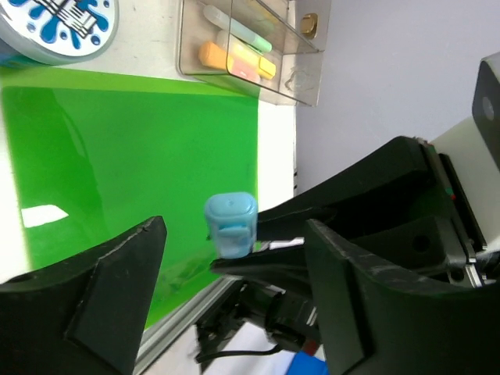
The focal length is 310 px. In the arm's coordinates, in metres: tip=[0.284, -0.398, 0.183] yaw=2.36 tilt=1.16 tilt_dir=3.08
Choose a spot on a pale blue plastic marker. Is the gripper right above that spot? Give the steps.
Pale blue plastic marker: pixel (231, 211)
Going straight down, the gripper lands at: (233, 225)
Offset right in the image: about -0.011 m
Offset up in the image: about 0.011 m
Image right, in the arm's axes = (cos(yaw), sin(yaw)) = (cos(2.36), sin(2.36)) = (-0.710, 0.704)
Image up, in the arm's axes = (-sin(yaw), cos(yaw)) = (-0.704, -0.710)
Move = offset right * image right + offset up * image up = -0.011 * (-0.710, 0.704) + 0.011 * (-0.704, -0.710) = (0.000, -0.016) m
Goal = tip + move = (0.284, -0.398) + (0.000, -0.016) = (0.284, -0.414) m
Distance to move = sqrt(0.000^2 + (-0.016)^2) = 0.016 m
Lined up (within 0.02 m)? 0.016 < 0.02, so yes
